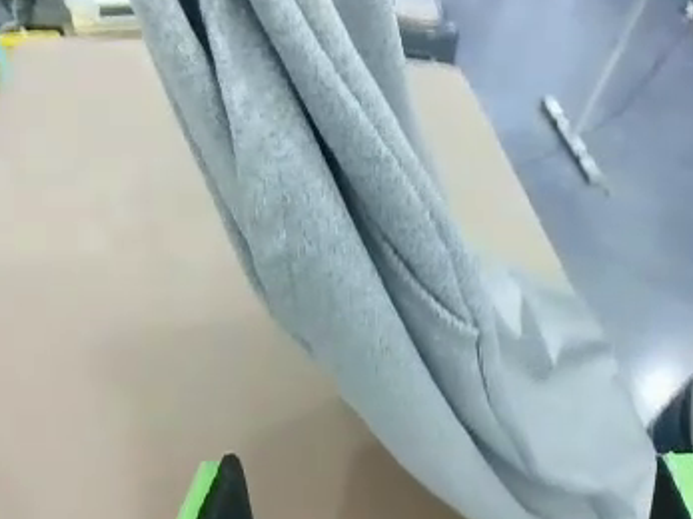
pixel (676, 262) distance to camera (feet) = 7.2
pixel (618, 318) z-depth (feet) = 6.4
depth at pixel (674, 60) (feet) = 11.0
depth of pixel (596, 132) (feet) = 8.6
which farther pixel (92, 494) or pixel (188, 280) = pixel (188, 280)
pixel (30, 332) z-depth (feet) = 1.8
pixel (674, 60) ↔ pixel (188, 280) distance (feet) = 11.3
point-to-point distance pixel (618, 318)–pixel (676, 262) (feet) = 1.3
